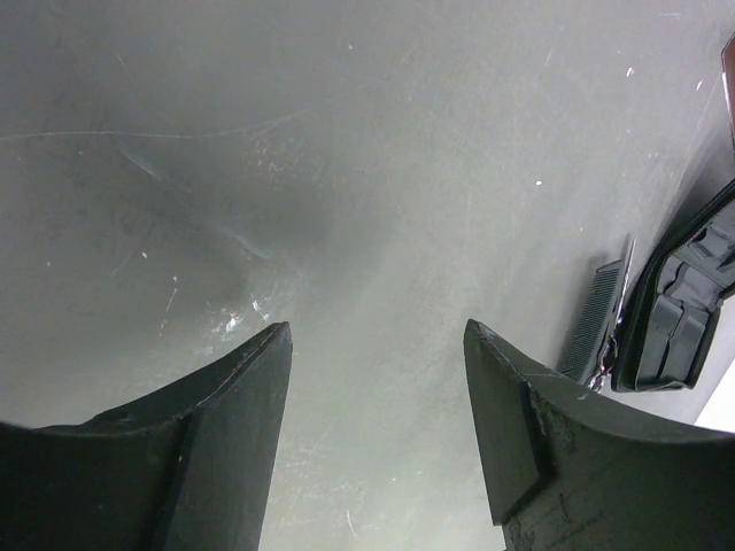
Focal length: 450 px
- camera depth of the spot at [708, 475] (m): 0.044
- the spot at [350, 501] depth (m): 0.246
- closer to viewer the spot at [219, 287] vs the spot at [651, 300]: spot at [219, 287]
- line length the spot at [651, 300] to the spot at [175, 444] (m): 0.376
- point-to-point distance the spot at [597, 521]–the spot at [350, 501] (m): 0.208
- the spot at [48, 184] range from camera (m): 0.113
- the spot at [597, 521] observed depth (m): 0.063
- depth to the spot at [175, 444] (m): 0.067
